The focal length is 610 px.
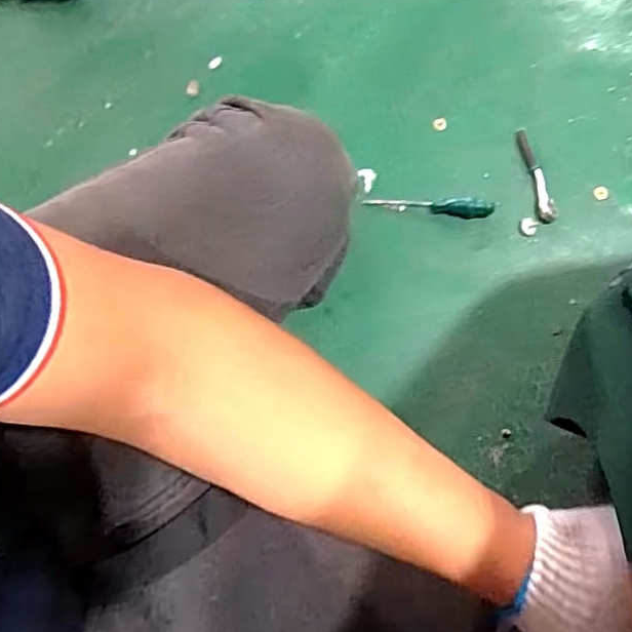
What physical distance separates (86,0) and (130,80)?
0.162 meters

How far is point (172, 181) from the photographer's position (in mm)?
375

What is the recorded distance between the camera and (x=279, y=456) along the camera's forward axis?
36.7 centimetres

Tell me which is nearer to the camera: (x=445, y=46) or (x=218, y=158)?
(x=218, y=158)

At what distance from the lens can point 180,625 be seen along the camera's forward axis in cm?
46.2

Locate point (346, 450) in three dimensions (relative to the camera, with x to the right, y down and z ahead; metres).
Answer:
(0.020, 0.073, 0.364)

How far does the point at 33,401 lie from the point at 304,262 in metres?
0.155

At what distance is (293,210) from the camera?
14.66 inches

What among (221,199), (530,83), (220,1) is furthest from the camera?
(220,1)

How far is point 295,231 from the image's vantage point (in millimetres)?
377

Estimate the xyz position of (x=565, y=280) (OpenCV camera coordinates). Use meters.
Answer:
(0.340, -0.047, 0.790)

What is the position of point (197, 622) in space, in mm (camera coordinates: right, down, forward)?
(-72, 195, 466)

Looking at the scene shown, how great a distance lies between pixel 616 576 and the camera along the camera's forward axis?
35.3 cm

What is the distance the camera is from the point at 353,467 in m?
0.366

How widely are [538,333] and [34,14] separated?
899 millimetres

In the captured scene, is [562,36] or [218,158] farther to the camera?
[562,36]

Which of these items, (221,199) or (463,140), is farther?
(463,140)

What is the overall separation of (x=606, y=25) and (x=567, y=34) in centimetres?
7.1

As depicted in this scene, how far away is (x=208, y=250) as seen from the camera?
371mm

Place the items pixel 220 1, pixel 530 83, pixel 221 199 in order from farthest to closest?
pixel 220 1, pixel 530 83, pixel 221 199

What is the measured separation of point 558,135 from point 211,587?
0.698 meters

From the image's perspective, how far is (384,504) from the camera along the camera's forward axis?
14.61 inches

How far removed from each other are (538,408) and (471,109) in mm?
435
